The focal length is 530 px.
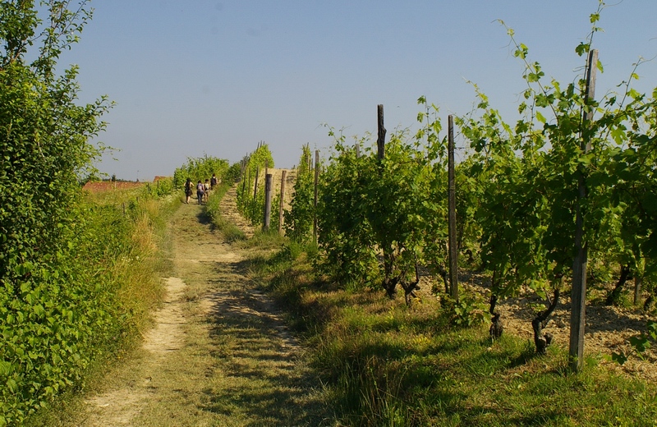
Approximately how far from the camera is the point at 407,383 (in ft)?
15.8

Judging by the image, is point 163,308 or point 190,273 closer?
point 163,308

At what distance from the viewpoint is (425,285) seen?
855 centimetres

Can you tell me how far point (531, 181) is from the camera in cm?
416

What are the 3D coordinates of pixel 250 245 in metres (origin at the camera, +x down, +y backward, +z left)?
(0.97, -16.27, 2.39)

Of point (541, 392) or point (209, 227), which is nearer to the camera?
point (541, 392)

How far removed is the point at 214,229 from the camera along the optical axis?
20344 millimetres

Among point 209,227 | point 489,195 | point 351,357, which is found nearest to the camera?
point 489,195

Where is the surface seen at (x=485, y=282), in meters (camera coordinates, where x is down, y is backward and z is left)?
(1.04, -7.96, -2.35)

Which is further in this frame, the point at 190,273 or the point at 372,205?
the point at 190,273

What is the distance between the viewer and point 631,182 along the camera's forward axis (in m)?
3.30

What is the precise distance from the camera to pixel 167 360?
21.7 feet

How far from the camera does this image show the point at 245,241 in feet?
55.8

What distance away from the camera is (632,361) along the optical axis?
189 inches

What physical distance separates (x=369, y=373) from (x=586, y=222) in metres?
2.48

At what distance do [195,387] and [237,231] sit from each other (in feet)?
42.2

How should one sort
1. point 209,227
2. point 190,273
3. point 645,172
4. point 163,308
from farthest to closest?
point 209,227 > point 190,273 > point 163,308 > point 645,172

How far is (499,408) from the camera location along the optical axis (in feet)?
13.1

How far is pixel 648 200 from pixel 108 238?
7.36 meters

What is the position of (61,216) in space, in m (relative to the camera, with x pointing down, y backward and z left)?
(0.03, -4.76, 2.39)

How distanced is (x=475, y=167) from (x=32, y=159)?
3744 millimetres

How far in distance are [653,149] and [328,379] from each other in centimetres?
388

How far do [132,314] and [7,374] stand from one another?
11.0 feet
